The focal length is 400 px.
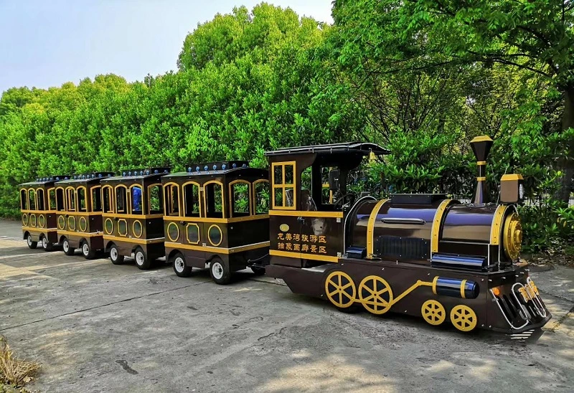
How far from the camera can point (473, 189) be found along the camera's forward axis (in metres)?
8.11

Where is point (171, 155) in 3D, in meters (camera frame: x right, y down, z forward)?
(-3.76, -1.34, 12.88)

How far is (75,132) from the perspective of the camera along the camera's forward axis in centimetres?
1805

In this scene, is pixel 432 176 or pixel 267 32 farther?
pixel 267 32

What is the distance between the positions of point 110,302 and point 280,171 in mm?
3527

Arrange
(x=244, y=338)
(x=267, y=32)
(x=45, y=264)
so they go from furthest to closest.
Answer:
(x=267, y=32) → (x=45, y=264) → (x=244, y=338)

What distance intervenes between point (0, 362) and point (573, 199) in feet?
32.9

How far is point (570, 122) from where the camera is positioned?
8.37m

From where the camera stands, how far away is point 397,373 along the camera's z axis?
3.76 meters

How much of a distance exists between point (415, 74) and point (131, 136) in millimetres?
10215

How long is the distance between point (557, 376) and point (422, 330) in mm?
1484

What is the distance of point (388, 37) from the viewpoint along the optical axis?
27.8ft

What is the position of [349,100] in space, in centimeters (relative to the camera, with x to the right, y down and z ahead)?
(152, -237, 973)

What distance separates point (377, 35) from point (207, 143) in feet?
19.1

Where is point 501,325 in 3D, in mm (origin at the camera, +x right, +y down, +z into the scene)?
(2313, 1391, 4285)

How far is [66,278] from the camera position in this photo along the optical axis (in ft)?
27.9

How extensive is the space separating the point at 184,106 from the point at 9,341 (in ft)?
33.4

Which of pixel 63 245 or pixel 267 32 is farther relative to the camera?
pixel 267 32

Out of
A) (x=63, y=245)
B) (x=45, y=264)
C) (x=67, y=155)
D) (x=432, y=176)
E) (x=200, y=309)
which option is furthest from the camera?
(x=67, y=155)

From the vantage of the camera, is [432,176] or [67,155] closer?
[432,176]

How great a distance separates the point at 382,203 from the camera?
18.6ft

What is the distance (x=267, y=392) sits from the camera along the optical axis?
11.5 feet

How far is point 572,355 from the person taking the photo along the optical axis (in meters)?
4.06
